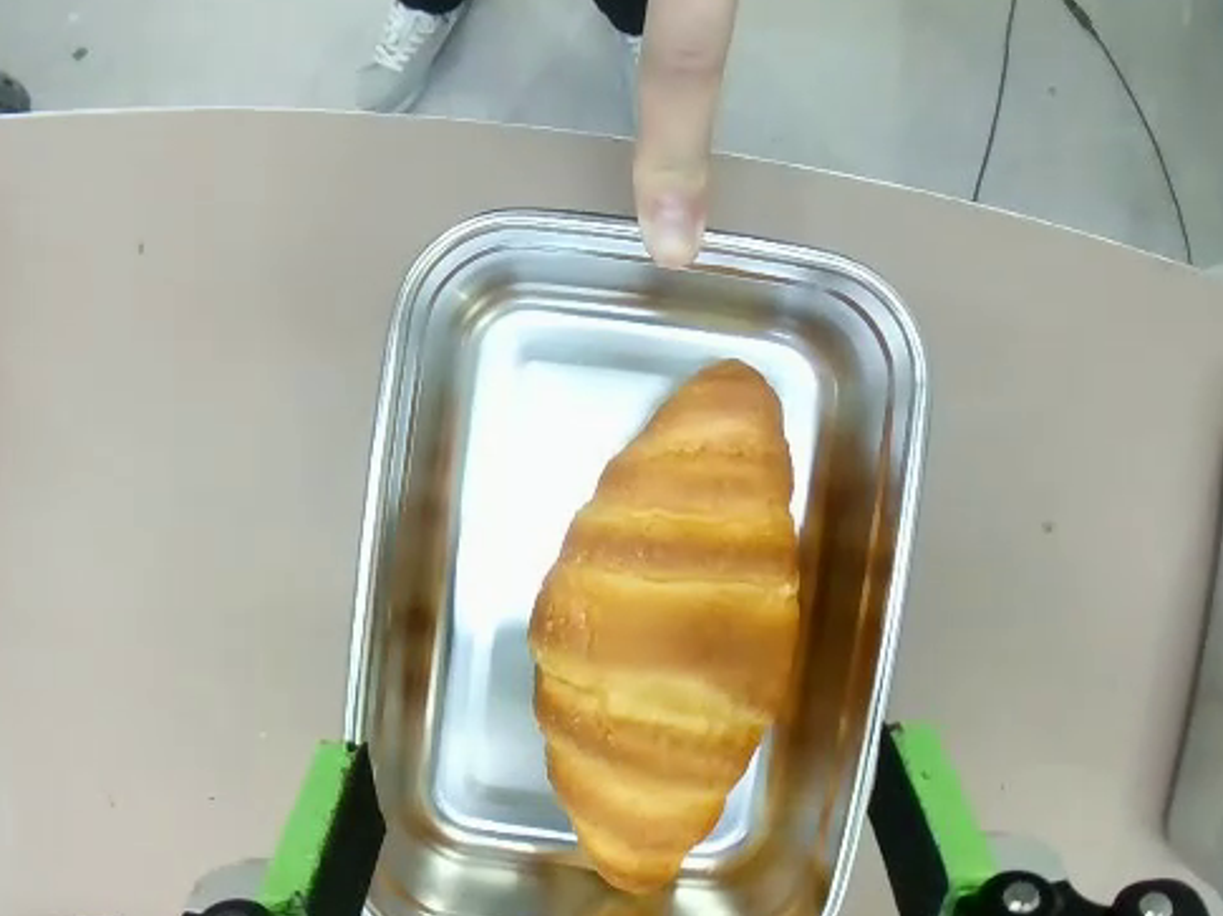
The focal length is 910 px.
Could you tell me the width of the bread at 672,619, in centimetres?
7 centimetres
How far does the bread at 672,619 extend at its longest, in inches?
5 inches
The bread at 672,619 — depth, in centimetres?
22 centimetres
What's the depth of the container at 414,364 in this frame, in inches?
8 inches
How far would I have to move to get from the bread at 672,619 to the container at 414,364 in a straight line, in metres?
0.09 metres
